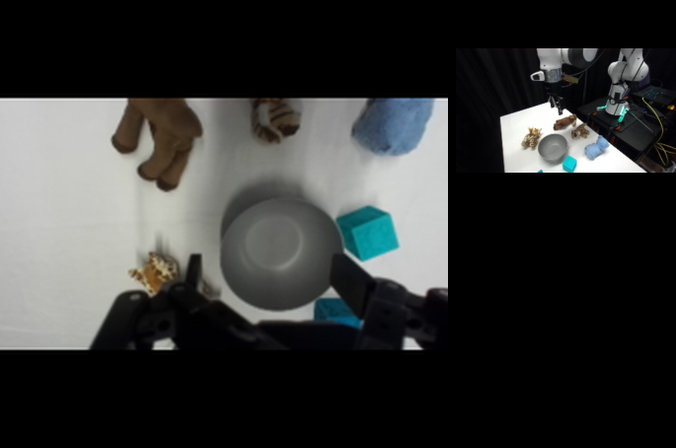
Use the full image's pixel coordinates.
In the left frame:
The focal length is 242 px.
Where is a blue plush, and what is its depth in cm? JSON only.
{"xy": [395, 123], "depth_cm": 29.2}
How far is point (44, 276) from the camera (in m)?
0.421
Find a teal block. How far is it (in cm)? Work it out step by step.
Location: (368, 232)
Endpoints: (360, 208), (375, 254)
Span in the image = sqrt((375 - 360)^2 + (254 - 208)^2) = 48 px
True span: about 7.2 cm
Depth = focal length * true span / span in the image = 242 * 7.2 / 48 = 36.3 cm
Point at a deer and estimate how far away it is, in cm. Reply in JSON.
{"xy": [160, 139], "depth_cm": 29.4}
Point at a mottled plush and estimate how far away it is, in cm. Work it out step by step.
Location: (276, 116)
Endpoints: (252, 120), (299, 120)
Span in the image = 299 - 252 = 47 px
True span: about 5.7 cm
Depth = focal length * true span / span in the image = 242 * 5.7 / 47 = 29.3 cm
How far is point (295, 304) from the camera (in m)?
0.371
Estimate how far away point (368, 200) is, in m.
0.379
